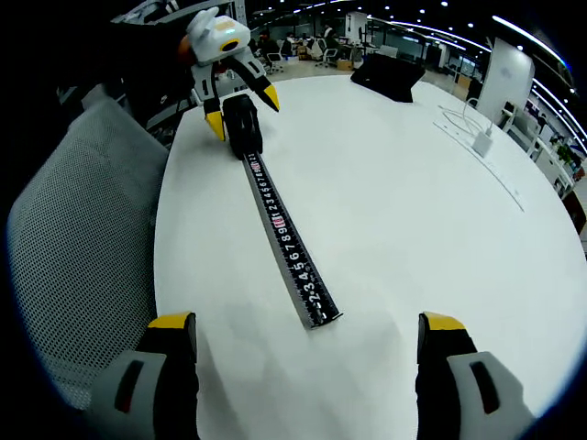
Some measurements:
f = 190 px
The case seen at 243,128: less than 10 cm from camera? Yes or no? no
